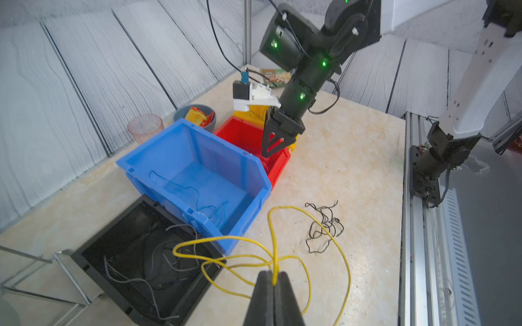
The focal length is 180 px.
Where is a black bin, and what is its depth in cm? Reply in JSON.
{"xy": [131, 242], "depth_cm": 33.0}
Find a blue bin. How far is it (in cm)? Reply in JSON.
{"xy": [198, 174], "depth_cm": 43.9}
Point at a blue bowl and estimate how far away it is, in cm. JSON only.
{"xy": [182, 111], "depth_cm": 52.2}
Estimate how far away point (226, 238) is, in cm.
27.8
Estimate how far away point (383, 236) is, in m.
0.40
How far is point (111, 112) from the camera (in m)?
0.43
